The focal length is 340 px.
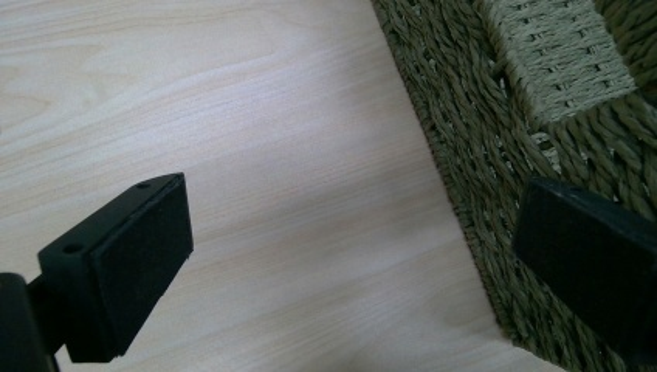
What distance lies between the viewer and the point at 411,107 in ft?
0.64

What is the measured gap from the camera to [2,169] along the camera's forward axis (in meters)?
0.17

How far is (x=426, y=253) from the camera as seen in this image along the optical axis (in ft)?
0.60

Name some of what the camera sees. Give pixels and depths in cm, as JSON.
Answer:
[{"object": "desk", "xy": [233, 117], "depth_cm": 18.4}]

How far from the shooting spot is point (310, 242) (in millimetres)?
177

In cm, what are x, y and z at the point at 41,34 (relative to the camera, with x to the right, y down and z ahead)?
(-15.6, -8.2, 18.1)

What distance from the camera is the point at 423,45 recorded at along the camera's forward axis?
0.559 feet

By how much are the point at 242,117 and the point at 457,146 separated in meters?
0.11

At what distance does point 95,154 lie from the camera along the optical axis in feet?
0.57

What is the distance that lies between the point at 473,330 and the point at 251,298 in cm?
11.8

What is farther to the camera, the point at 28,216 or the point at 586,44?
the point at 586,44

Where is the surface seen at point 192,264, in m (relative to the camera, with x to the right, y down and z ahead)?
(-0.069, 0.039, 0.169)

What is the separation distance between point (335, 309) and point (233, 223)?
6.9cm

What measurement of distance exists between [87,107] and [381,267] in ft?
0.58

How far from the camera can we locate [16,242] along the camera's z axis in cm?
16.3

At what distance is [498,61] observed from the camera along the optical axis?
0.12 metres
